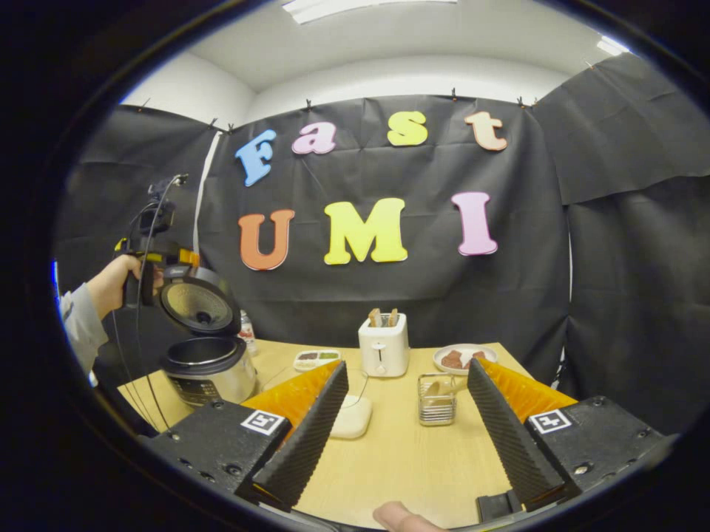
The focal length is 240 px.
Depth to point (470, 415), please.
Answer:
~36.3 cm
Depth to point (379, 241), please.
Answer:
~99.0 cm
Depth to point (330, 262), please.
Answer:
~103.3 cm
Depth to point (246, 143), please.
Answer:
~108.0 cm
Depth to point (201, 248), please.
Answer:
~105.8 cm
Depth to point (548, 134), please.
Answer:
~73.2 cm
